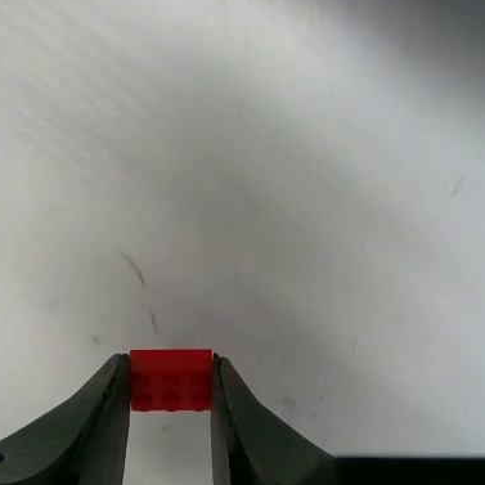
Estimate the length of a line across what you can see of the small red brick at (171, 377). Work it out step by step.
Real size ≈ 1.8 cm
Edges: (171, 349), (171, 411)
Apparent size = 411 − 349 = 62 px
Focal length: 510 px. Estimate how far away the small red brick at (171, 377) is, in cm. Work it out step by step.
Depth = focal length × real size ÷ apparent size = 510 × 1.8 ÷ 62 = 14.8 cm
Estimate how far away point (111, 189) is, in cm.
17.2
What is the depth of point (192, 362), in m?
0.142
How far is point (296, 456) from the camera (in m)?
0.077
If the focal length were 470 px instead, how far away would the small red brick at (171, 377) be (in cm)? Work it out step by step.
Depth = focal length × real size ÷ apparent size = 470 × 1.8 ÷ 62 = 13.6 cm
